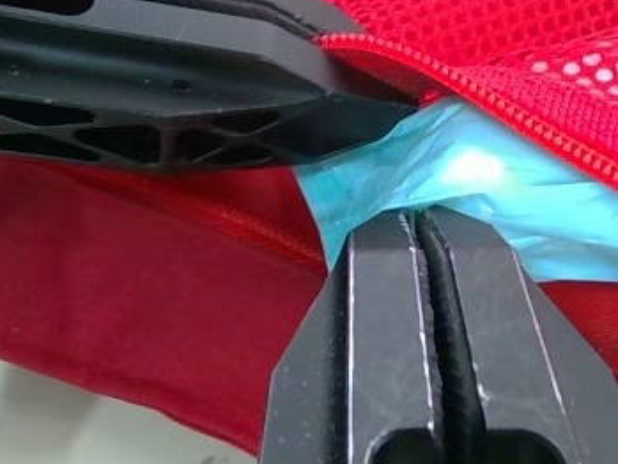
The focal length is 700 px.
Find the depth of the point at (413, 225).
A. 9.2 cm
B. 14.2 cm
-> A. 9.2 cm
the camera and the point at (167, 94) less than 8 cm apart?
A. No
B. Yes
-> A. No
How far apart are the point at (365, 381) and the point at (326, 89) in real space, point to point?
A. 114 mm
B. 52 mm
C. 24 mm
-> B. 52 mm
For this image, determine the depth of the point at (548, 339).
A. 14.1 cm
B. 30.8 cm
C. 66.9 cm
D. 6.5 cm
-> D. 6.5 cm
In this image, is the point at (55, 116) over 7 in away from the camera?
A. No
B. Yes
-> A. No
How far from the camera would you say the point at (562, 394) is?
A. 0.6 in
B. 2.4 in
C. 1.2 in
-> B. 2.4 in
